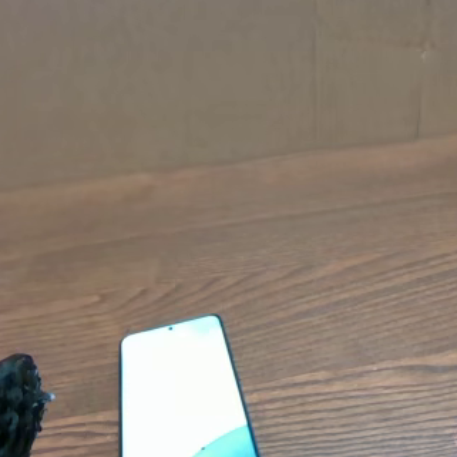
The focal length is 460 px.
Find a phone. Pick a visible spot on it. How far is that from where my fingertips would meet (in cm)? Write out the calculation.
Where the fingertips would meet: at (263, 381), depth ≈ 9.5 cm
Phone: at (185, 422), depth ≈ 27.0 cm
Forward = object depth - fingertip depth = 27.0 - 9.5 = 17.5 cm
Right of the fingertips ≈ -4.7 cm
Down from the fingertips ≈ 8.6 cm
Total distance = √(forward² + right² + down²) = √(17.5² + (-4.7)² + 8.6²) = 20.1 cm
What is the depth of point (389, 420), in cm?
27.1
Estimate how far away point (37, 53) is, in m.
0.53
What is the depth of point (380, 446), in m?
0.26
